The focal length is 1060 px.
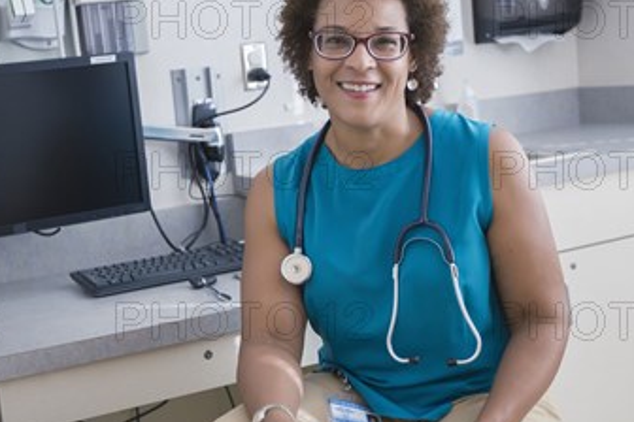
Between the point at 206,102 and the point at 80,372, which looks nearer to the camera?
the point at 80,372

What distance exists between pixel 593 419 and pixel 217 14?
128 centimetres

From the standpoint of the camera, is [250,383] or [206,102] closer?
[250,383]

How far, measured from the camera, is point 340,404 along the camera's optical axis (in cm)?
166

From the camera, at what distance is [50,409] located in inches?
70.4

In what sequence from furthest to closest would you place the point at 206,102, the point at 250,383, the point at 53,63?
the point at 206,102 > the point at 53,63 > the point at 250,383

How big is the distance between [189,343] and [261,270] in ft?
0.78

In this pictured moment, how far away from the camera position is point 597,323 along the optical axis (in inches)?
94.7

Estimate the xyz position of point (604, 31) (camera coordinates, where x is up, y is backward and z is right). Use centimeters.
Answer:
(51, -303, 82)

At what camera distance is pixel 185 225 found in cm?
250

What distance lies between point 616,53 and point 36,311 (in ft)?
5.96

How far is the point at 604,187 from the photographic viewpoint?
7.76 ft

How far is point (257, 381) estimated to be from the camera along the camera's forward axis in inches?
65.9

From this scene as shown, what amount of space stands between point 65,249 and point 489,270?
3.53 feet

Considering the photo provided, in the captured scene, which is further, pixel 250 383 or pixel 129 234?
pixel 129 234

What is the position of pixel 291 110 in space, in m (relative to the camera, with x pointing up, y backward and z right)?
(0.25, -2.63, -0.06)

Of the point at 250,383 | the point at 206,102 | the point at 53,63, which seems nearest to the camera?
the point at 250,383

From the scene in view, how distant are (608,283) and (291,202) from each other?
98 centimetres

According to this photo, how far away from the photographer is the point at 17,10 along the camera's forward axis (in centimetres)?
218

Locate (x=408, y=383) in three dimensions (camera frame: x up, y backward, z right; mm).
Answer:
(-275, -1688, 145)

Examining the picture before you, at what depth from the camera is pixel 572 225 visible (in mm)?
2333

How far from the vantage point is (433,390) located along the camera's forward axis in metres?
1.68

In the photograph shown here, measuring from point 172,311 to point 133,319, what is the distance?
0.24 ft
